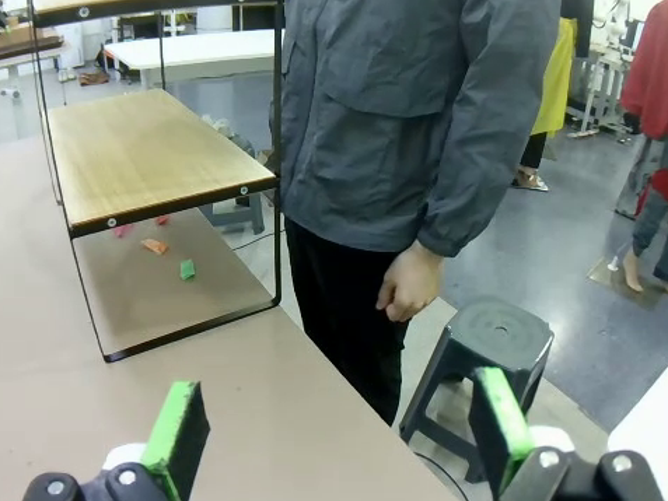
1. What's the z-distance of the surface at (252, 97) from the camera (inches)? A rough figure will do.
134 inches.
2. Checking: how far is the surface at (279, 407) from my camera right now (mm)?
I'd say 451 millimetres.
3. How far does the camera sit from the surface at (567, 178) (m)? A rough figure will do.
It's about 3.26 metres away.
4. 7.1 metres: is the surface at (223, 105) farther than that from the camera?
no
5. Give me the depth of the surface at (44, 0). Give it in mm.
It's roughly 314 millimetres from the lens.
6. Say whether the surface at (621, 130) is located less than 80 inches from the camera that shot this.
no
